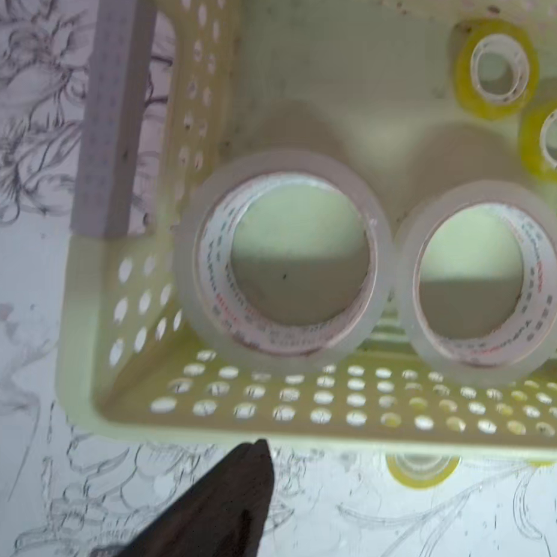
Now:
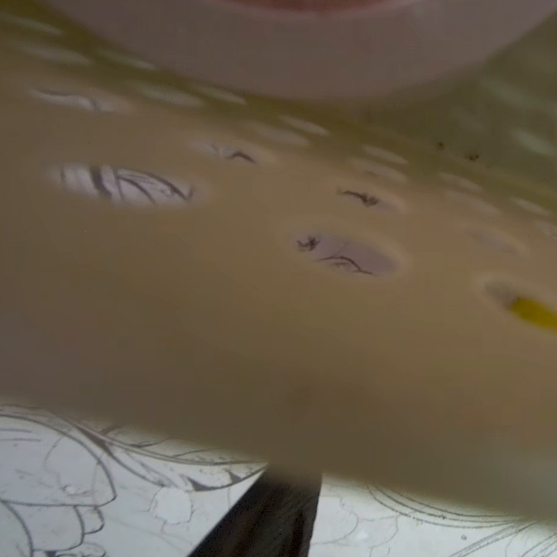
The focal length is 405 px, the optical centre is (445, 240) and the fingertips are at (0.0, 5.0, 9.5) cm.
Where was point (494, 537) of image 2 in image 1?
[411, 529]
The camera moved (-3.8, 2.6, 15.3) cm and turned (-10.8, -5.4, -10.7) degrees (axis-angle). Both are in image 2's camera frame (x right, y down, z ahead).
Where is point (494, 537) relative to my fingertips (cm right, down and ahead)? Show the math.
Match in image 1: (411, 529)
Lens distortion: small, but non-square pixels can throw off triangulation
Estimated depth ≈ 12.8 cm
Right of the camera ≈ 1.6 cm
Down from the camera ≈ 8.8 cm
Offset = (right, down, depth) - fingertips = (1.6, 8.8, 12.8) - (0.0, 5.0, 9.5) = (1.6, 3.8, 3.3) cm
Is that point where the fingertips would close? no
